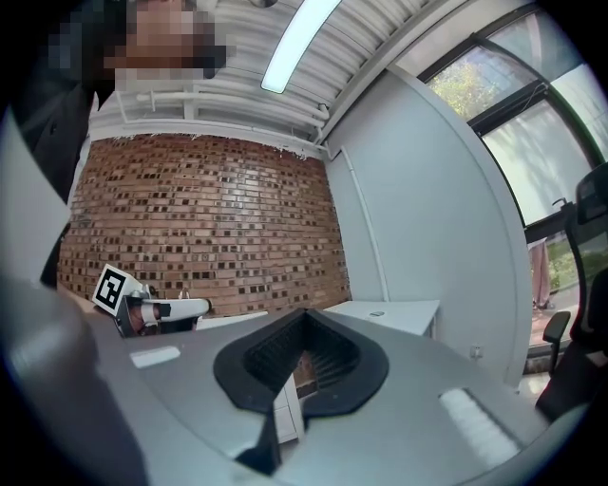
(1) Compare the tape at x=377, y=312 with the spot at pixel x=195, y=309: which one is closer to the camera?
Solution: spot at pixel x=195, y=309
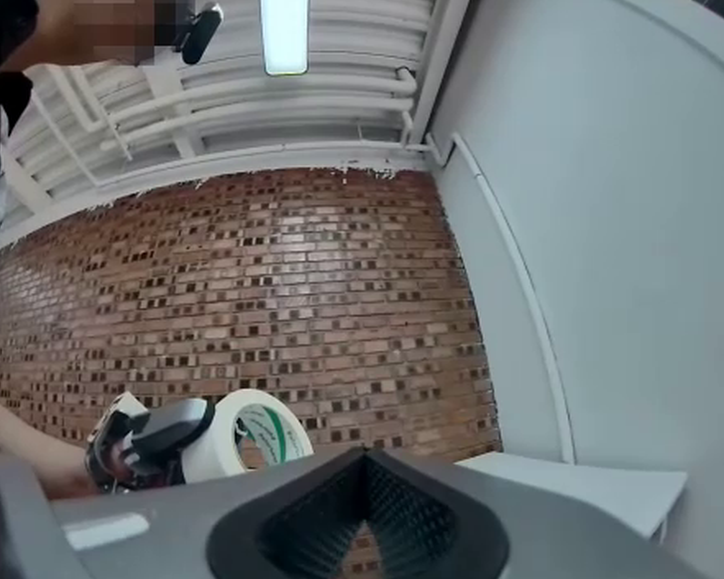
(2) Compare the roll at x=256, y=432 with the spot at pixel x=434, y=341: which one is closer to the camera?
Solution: roll at x=256, y=432
